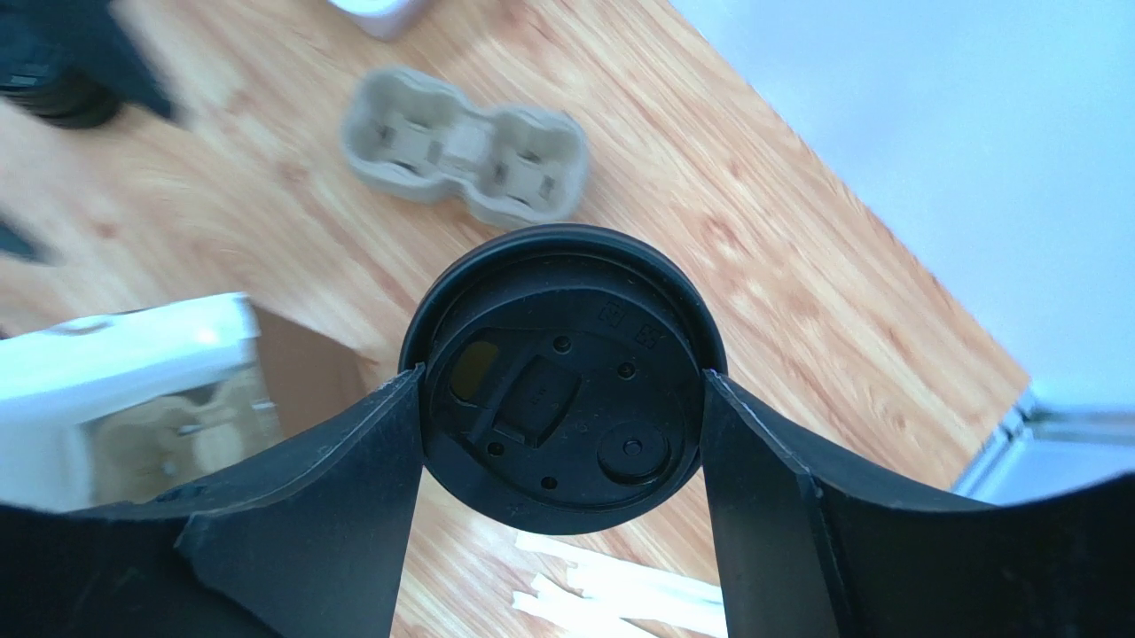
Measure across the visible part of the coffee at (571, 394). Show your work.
True span: about 8.2 cm
Edges: (530, 228), (605, 528)
Span in the image = sqrt((605 - 530)^2 + (528 - 228)^2) = 309 px
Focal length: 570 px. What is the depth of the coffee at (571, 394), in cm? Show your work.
Distance = focal length * true span / span in the image = 570 * 8.2 / 309 = 15.1 cm
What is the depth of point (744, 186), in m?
0.615
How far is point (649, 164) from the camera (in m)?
0.603
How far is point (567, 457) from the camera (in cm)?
14.8
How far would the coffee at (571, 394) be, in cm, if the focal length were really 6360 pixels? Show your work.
Distance = focal length * true span / span in the image = 6360 * 8.2 / 309 = 168.8 cm
